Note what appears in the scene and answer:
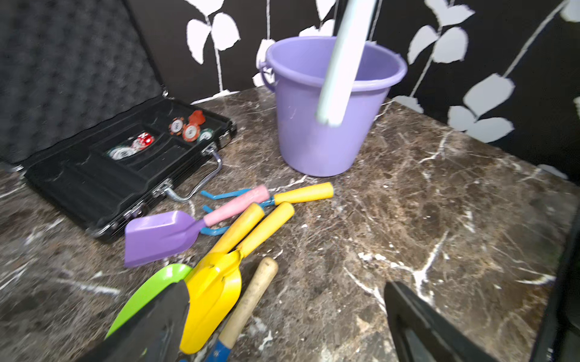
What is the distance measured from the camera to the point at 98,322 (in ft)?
0.73

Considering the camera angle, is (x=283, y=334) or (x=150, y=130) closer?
(x=283, y=334)

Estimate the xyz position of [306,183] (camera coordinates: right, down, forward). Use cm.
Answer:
(3.9, 1.4, 37.7)

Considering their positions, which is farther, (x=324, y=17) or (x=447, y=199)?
(x=324, y=17)

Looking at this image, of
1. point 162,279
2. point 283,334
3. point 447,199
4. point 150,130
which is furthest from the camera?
point 150,130

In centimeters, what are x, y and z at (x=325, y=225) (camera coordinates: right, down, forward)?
(6.4, 7.3, 31.7)

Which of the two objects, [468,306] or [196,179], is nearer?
[468,306]

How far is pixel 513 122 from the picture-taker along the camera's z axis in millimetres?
495

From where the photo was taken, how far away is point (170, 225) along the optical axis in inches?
11.55

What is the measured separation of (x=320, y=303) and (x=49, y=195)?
40.5 cm

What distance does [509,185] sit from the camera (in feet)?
1.29

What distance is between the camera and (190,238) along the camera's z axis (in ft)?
0.93

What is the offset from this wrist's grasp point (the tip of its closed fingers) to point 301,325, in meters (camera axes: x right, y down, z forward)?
(0.018, 0.108, 0.133)

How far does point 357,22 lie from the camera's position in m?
0.15

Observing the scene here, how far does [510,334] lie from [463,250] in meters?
0.09

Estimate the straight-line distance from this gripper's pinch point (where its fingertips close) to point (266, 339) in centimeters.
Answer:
17.1

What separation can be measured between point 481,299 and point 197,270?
35.3 cm

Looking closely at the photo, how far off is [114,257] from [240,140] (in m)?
0.28

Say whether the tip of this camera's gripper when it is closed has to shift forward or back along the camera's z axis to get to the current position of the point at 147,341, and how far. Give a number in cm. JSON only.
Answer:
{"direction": "back", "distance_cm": 2.5}

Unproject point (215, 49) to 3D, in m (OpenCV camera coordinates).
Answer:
(-0.188, -0.321, 0.549)

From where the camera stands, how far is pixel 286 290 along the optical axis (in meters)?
0.25

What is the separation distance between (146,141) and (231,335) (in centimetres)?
36.3

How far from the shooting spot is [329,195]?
1.116 feet

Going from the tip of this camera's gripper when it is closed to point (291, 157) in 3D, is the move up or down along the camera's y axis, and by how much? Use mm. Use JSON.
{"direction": "up", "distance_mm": 83}

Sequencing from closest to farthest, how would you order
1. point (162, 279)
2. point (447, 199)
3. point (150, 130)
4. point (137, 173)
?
point (162, 279) < point (137, 173) < point (447, 199) < point (150, 130)

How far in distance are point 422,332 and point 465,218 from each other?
0.37 metres

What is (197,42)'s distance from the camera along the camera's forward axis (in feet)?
1.70
